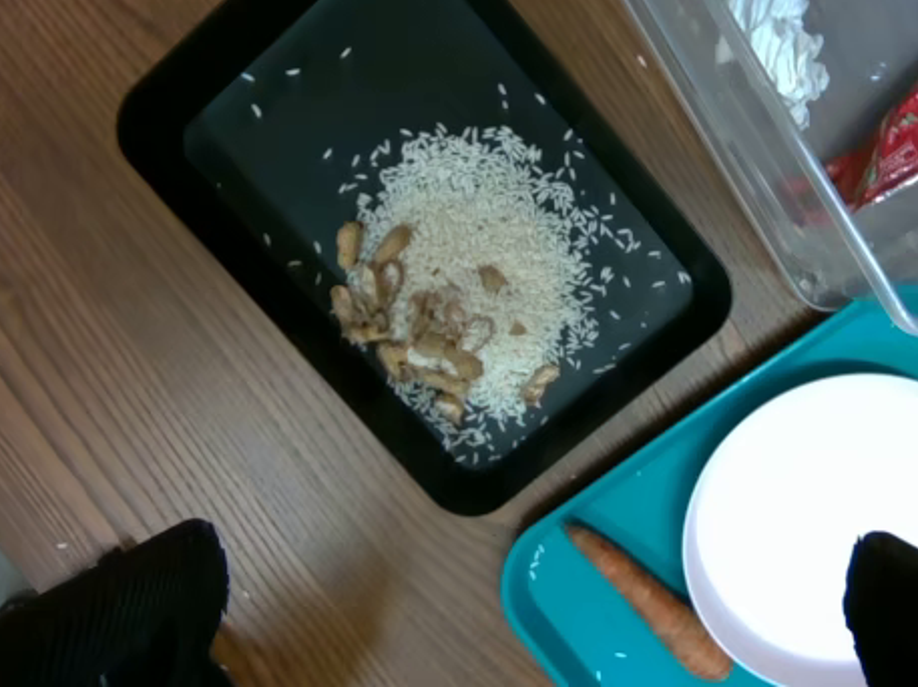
**Does the white bowl at pixel [864, 454] fall inside a 0.2 m radius around the gripper's fingertips? Return a boolean.**
false

**in the picture, is the shallow black rectangular tray at pixel [240, 33] down or up relative to the white bowl at pixel [864, 454]?**
up

**Horizontally in the frame, is the hand to the right or left of the shallow black rectangular tray at pixel [240, 33]?**
right

**Will the fingertips stop short of the shallow black rectangular tray at pixel [240, 33] if the gripper is pushed forward 0.1 m? Return a boolean.**
true

